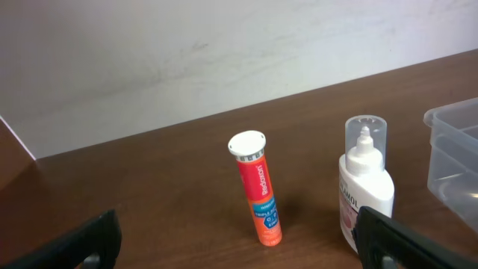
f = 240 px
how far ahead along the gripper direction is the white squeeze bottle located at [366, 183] Roughly 9.1 cm ahead of the tips.
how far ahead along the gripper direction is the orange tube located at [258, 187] Roughly 11.4 cm ahead of the tips.
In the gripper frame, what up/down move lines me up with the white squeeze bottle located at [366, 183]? It's 5.1 cm down.
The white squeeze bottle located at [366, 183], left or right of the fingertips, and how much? About 10.5 cm to the right, I think.
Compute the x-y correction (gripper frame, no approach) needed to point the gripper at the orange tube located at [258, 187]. You'd move 1.8 cm to the right and 7.3 cm down.
